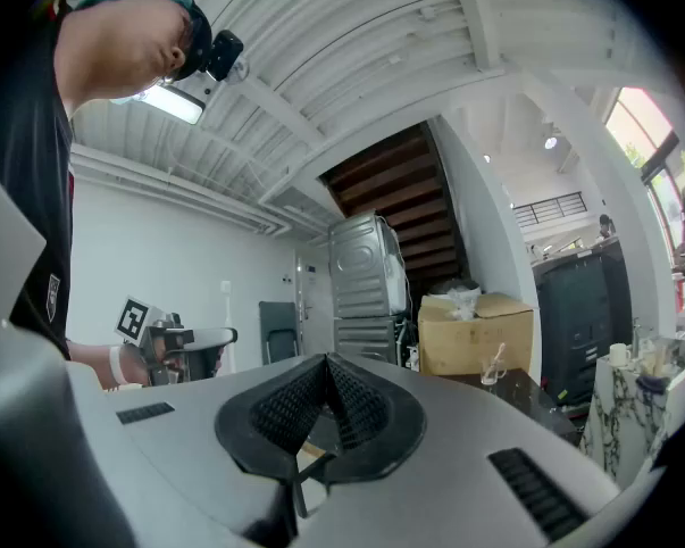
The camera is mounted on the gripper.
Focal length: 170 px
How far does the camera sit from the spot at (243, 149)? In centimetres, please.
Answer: Maybe 141.8 centimetres.
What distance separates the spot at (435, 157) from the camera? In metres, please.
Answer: Estimated at 1.465 metres.
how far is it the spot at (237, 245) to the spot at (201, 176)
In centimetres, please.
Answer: It's about 104.2 centimetres.
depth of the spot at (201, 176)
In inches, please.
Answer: Close to 59.2 inches.
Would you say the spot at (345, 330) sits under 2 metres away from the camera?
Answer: yes
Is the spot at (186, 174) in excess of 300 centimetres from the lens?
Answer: no
